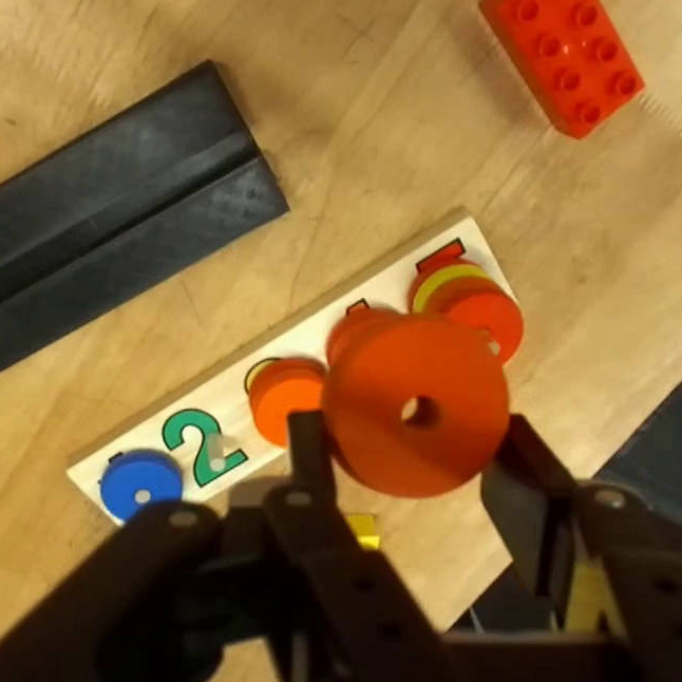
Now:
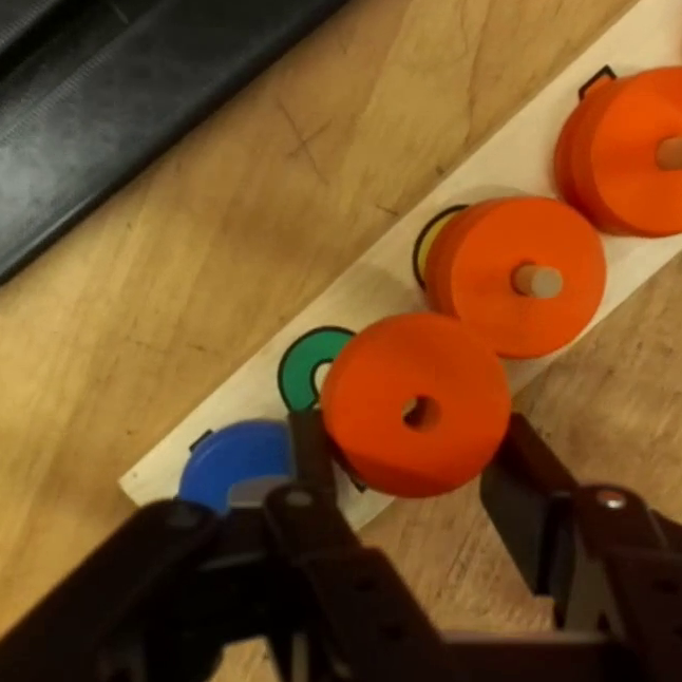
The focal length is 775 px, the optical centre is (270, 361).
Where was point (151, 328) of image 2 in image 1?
[91, 390]
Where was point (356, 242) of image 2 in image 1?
[216, 357]
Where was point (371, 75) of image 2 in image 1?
[236, 273]
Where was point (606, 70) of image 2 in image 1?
[363, 300]
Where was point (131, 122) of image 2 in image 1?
[93, 299]
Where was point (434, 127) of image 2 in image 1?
[269, 303]
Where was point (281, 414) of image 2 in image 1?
[162, 448]
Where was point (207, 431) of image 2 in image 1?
[119, 452]
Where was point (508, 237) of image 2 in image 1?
[287, 400]
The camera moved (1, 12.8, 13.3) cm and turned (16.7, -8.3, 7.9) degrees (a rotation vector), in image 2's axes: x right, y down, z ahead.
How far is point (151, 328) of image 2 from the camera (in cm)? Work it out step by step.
Same point in image 1: (91, 390)
Lens distortion: small
Without the rotation = (91, 390) rotated by (-16.7, 8.3, -7.9) degrees = (221, 640)
Parallax in y = 640 - 328 = 312 px
Pixels from centre = 640 - 361 = 279 px
Depth = (focal length · move down - pixels from centre · move ahead) / parallax = (775 · 12.8 - 279 · 13.3) / 312 = (9920 - 3710.7) / 312 = 6209.3 / 312 = 19.9 cm
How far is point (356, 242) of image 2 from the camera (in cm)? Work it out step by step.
Same point in image 1: (216, 357)
Lens distortion: small
Without the rotation = (216, 357) rotated by (-16.7, 8.3, -7.9) degrees = (345, 589)
Parallax in y = 589 - 242 = 347 px
Pixels from centre = 589 - 361 = 228 px
Depth = (focal length · move down - pixels from centre · move ahead) / parallax = (775 · 12.8 - 228 · 13.3) / 347 = (9920 - 3032.4) / 347 = 6887.6 / 347 = 19.8 cm
